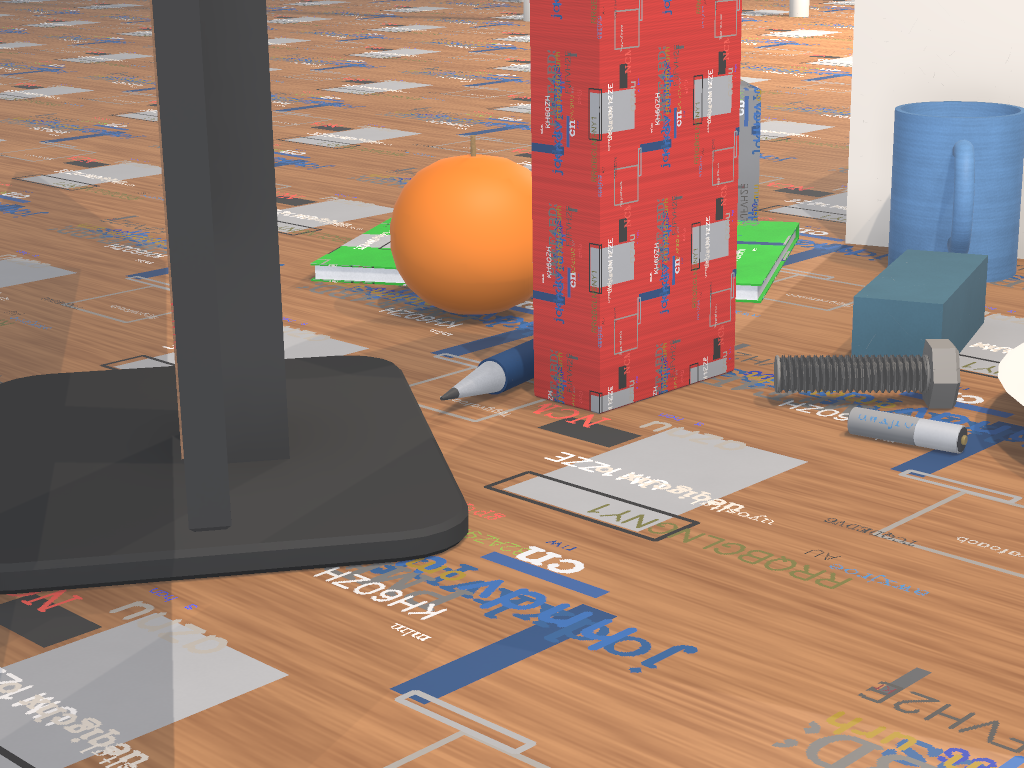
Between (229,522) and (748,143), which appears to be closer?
(229,522)

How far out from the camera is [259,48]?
0.59 metres

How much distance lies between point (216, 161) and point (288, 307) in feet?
0.97

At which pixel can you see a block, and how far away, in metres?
(920,303), 0.745 metres

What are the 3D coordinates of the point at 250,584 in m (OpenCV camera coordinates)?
(-0.080, 0.062, 0.545)

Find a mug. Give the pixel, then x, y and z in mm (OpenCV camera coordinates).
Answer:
(958, 181), at (219, -99, 872)

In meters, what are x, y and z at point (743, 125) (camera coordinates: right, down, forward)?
(0.139, -0.155, 1.065)

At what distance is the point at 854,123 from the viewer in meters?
1.00

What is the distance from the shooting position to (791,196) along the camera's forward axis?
1.17 metres

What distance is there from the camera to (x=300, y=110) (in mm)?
1623

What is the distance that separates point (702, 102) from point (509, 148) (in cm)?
67.6

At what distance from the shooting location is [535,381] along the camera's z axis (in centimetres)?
73.1

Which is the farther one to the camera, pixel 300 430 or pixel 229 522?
pixel 300 430

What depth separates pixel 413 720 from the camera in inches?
17.97

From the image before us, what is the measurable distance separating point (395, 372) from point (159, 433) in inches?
4.50

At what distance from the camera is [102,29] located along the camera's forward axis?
8.201ft

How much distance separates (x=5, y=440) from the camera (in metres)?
0.66

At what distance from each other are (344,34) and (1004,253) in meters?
1.57

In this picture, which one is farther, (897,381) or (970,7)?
(970,7)
